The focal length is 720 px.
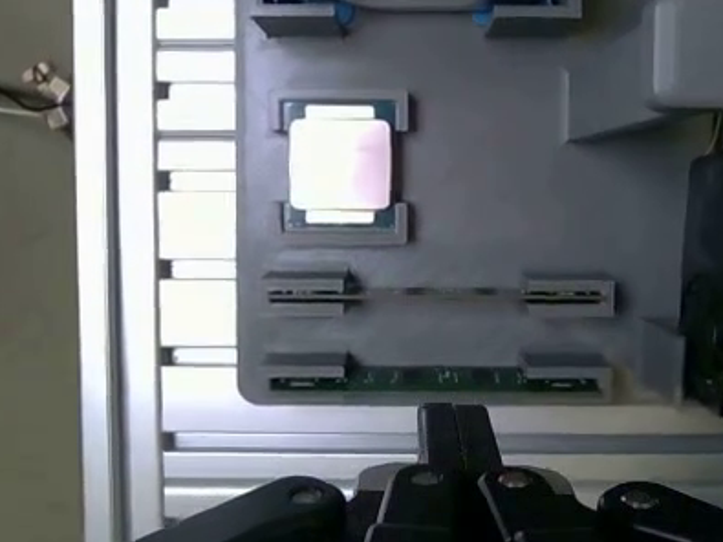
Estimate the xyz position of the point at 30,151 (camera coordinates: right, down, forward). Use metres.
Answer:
(-0.538, -0.196, 1.185)

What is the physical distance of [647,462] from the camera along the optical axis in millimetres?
328

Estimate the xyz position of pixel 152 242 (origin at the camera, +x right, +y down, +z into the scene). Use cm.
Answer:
(-9.4, -1.3, 33.0)

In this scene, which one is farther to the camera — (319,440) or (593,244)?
(319,440)

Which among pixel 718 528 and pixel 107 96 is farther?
pixel 107 96

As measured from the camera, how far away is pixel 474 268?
1.030 feet

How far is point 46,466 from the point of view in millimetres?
1246

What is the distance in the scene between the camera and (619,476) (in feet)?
1.080

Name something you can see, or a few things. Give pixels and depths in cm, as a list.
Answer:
- grey parts holder (509, 202): 31.0 cm
- ram (436, 374): 31.5 cm
- square silver processor (341, 165): 29.8 cm

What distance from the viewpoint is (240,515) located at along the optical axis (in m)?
0.099

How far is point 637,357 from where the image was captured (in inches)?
12.31

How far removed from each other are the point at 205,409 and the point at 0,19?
1069mm

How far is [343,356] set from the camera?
0.315 metres

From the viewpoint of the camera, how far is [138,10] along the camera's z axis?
0.320m

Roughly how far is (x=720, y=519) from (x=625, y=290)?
8.90 inches

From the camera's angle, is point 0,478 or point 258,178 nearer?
point 258,178

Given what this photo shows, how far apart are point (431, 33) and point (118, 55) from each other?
5.55 inches

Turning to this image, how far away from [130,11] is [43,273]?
98.9 centimetres
